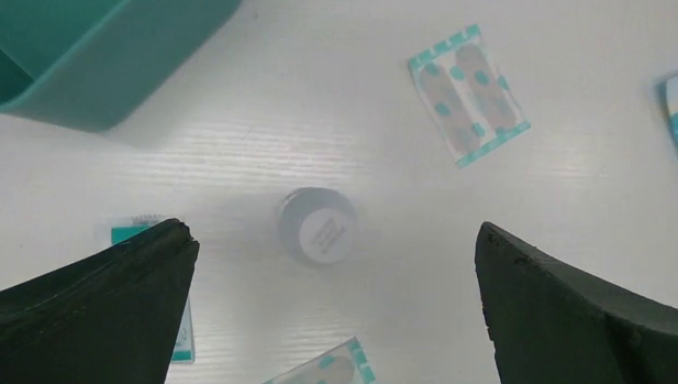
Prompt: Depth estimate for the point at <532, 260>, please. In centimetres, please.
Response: 10.6 centimetres

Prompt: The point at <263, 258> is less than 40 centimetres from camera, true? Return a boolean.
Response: true

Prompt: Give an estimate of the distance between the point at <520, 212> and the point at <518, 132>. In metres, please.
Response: 0.060 metres

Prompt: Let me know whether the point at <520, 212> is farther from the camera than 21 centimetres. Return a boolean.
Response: true

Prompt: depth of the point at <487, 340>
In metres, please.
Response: 0.351 metres

